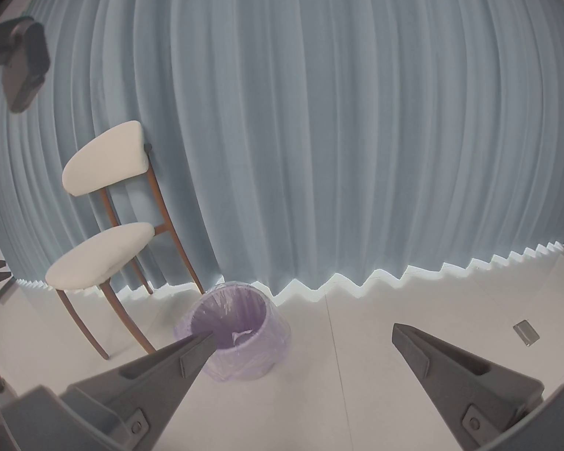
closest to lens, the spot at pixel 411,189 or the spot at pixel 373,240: the spot at pixel 411,189
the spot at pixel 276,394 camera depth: 44.8cm
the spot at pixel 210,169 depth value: 62.8cm
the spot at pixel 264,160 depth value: 60.2cm
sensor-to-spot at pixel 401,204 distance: 60.8cm
